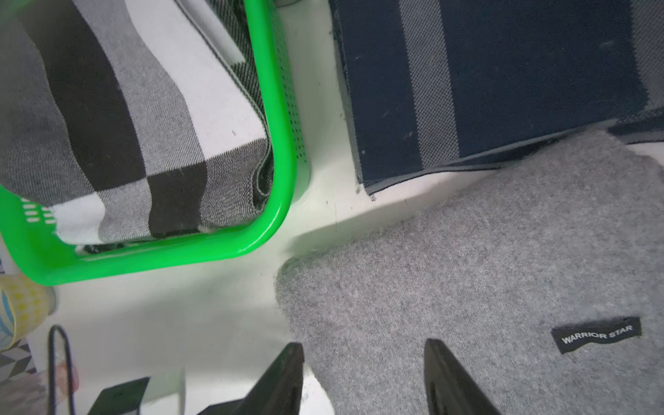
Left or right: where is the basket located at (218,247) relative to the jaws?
left
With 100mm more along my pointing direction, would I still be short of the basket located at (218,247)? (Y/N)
N
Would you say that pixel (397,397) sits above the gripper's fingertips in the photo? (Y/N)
N
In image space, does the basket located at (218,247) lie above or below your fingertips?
above
